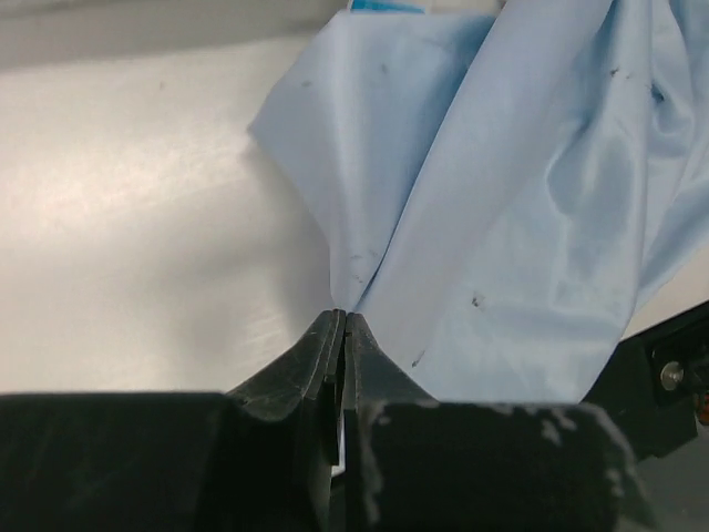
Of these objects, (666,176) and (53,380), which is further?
(666,176)

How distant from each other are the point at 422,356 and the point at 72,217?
0.252m

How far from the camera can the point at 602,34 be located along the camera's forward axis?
304 mm

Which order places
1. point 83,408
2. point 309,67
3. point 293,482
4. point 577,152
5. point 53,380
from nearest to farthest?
point 83,408 < point 293,482 < point 309,67 < point 53,380 < point 577,152

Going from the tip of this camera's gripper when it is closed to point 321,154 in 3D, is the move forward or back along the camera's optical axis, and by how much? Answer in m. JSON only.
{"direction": "forward", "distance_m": 0.079}

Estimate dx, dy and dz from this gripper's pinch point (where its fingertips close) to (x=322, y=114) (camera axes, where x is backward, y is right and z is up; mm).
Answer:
(-74, -14, 97)

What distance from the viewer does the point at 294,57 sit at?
0.286m

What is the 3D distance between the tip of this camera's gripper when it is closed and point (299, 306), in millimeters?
166

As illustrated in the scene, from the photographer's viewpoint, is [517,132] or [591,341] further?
[591,341]

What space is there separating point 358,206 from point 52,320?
203mm

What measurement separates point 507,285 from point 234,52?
0.835ft

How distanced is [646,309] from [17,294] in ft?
1.651

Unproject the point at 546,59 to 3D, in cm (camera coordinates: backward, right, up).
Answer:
(-25.1, 10.9, 12.3)

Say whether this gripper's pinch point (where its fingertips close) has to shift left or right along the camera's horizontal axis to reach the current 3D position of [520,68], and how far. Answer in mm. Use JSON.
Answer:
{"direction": "right", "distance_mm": 96}

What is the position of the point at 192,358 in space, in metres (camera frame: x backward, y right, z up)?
(-0.293, -0.113, -0.060)

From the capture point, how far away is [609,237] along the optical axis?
0.335 meters

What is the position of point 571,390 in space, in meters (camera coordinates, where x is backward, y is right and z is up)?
(-0.357, 0.176, -0.100)

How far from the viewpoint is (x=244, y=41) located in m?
0.276

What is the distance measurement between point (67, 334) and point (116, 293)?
39 millimetres

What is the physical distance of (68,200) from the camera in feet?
0.849

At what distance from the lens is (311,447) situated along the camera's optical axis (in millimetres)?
69

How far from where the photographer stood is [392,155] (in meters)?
0.239

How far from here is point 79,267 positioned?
26.5cm

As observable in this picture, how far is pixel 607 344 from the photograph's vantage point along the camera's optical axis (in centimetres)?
35.2

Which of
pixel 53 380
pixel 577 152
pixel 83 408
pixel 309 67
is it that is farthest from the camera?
pixel 577 152

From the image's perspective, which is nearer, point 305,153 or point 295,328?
point 305,153

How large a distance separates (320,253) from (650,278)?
0.968 ft
